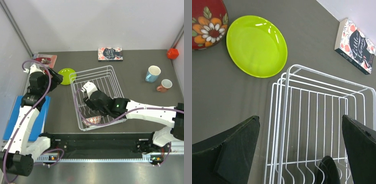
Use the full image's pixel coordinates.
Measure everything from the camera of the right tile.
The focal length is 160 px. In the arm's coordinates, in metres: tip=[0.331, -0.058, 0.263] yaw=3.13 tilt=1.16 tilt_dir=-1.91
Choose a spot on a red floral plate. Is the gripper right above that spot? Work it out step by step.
Red floral plate: at (194, 22)
Going straight down, the gripper lands at: (234, 124)
Gap right in the image: about -0.094 m
Gap up in the image: about 0.198 m
Image right, in the arm's axes = (cos(yaw), sin(yaw)) = (cos(3.13), sin(3.13)) = (-1.000, 0.012)
Image up, in the arm's axes = (-sin(yaw), cos(yaw)) = (-0.012, -1.000)
Move = gap right * image right + gap up * image up = -0.094 * (-1.000, 0.012) + 0.198 * (-0.012, -1.000) = (0.092, -0.199) m
New position = tip + move = (0.331, -0.058) + (0.092, -0.199) = (0.423, -0.257) m
Length of the move = sqrt(0.092^2 + (-0.199)^2) = 0.219 m
Lined up (within 0.02 m)? 0.219 >= 0.02, so no
